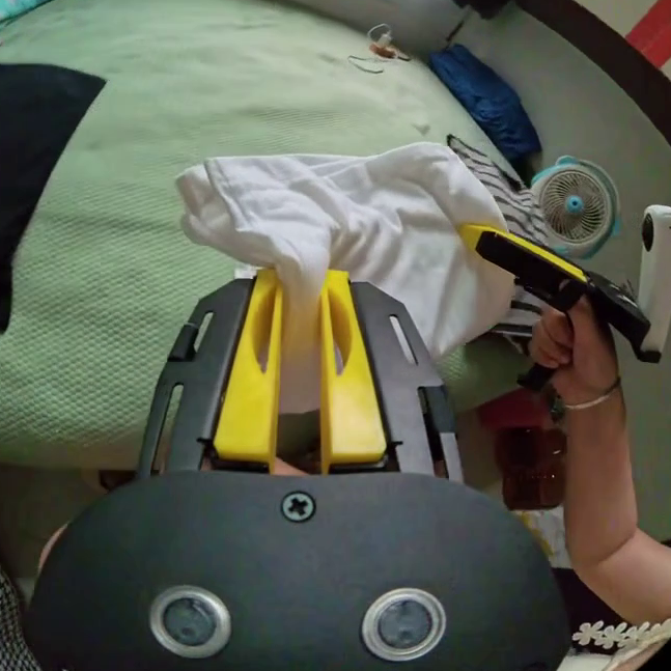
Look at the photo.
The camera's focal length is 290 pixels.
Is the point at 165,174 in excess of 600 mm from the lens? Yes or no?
no
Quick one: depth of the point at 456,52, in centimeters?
107.3 cm
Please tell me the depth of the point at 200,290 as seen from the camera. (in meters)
0.301 m
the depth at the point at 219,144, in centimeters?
36.1 cm
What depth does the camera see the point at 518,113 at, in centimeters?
95.5 cm
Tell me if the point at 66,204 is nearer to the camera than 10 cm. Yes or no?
no
